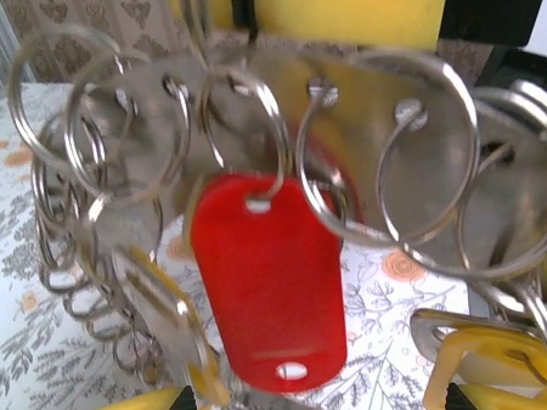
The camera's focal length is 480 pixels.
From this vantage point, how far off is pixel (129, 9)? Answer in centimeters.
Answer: approx. 75.9 centimeters
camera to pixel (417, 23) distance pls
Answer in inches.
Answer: approx. 2.9 inches
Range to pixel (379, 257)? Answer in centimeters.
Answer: approx. 41.6 centimeters
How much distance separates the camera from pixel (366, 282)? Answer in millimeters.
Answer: approx. 394 millimeters
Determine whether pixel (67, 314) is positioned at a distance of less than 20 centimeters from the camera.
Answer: no
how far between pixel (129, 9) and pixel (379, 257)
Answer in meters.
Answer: approx. 0.579 meters
